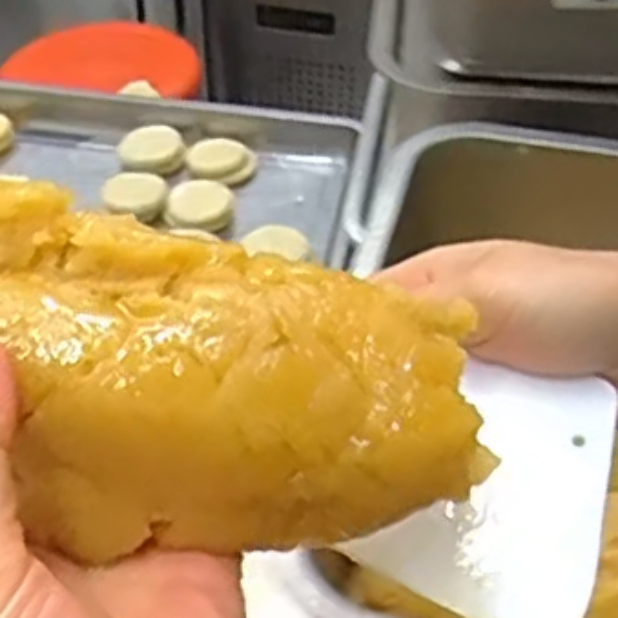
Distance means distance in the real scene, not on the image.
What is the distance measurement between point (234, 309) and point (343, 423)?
3.7 cm

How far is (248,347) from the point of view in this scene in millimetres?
243

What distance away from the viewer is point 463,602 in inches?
11.27

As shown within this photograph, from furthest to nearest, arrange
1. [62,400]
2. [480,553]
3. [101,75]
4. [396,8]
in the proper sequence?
[101,75]
[396,8]
[480,553]
[62,400]

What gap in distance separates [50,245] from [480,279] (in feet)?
0.44

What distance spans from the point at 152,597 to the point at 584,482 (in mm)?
131

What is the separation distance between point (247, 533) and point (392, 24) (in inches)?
20.81

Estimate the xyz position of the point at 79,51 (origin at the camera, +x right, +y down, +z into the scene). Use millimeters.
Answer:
(-334, -374, 1520)

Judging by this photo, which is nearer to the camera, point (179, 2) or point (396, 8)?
point (396, 8)

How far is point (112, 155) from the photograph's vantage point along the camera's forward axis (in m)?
1.10

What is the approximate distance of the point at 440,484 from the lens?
24.9cm

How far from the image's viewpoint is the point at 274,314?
0.808 ft

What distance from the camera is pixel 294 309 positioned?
0.25 meters

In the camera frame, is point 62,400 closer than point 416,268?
Yes

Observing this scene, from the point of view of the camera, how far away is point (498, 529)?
298 millimetres

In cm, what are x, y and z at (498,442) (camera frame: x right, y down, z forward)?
(5.7, 4.0, 31.7)

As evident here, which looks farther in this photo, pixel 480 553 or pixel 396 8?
pixel 396 8

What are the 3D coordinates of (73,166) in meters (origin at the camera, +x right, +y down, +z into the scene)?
(-0.248, -0.150, 1.108)

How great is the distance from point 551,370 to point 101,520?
0.484 feet

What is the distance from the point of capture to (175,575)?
0.836 ft

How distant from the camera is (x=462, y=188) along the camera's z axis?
2.147 ft

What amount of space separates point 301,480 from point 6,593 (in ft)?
0.23

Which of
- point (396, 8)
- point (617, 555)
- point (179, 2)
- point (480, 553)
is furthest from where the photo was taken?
point (179, 2)
